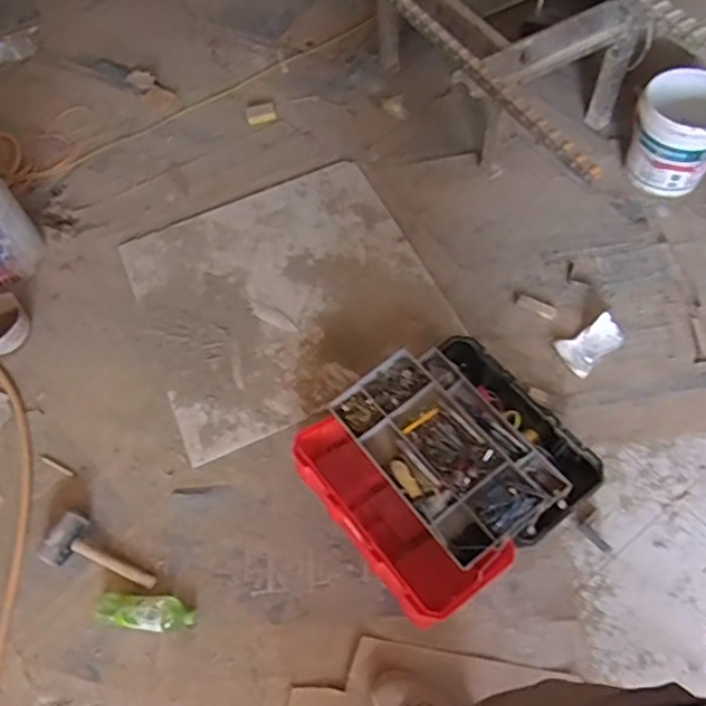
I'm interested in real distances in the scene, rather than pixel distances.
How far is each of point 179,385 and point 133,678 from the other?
67.5cm

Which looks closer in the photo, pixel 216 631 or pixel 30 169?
pixel 216 631

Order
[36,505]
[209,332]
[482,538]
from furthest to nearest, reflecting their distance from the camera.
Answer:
[209,332], [36,505], [482,538]

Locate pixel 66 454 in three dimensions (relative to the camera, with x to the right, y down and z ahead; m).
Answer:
(-0.719, 0.254, 1.610)

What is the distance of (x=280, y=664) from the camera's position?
134.7cm

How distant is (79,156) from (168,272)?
653 mm

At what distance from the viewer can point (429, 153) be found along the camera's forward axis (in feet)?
6.71

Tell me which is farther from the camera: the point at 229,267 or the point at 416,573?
the point at 229,267

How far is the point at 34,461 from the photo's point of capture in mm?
1612

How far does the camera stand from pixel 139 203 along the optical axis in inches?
78.39

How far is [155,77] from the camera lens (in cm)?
228.0

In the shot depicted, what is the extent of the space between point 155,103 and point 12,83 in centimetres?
57.6

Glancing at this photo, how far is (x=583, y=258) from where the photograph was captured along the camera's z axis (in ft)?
5.83

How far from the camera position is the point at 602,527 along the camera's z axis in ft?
4.72

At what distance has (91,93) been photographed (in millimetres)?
2221

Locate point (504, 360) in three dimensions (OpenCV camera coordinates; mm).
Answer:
(389, 19, 1652)

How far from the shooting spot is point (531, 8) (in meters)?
1.64

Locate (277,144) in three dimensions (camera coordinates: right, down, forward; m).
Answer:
(-0.241, -0.665, 2.051)

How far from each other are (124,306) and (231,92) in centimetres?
93.5

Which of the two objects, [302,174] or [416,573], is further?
[302,174]

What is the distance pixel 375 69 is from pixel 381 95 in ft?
0.31

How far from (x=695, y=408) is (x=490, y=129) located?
947mm

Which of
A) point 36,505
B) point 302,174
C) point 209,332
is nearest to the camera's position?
point 36,505
